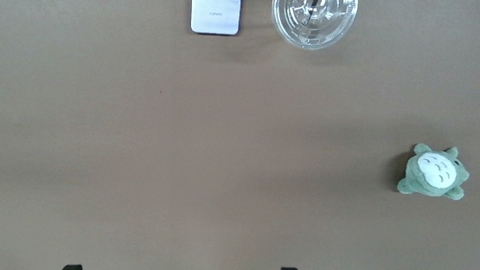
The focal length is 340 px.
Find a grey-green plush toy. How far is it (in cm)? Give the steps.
Location: (434, 173)
Edge pixels: (431, 195), (436, 152)
Apparent size = sqrt((436 - 431)**2 + (195 - 152)**2) = 43 px
Physical size ~ 7.4 cm
Depth = focal length * physical size / apparent size = 340 * 7.4 / 43 = 58.5 cm
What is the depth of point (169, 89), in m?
0.570
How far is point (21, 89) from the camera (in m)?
0.572
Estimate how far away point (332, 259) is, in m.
0.675
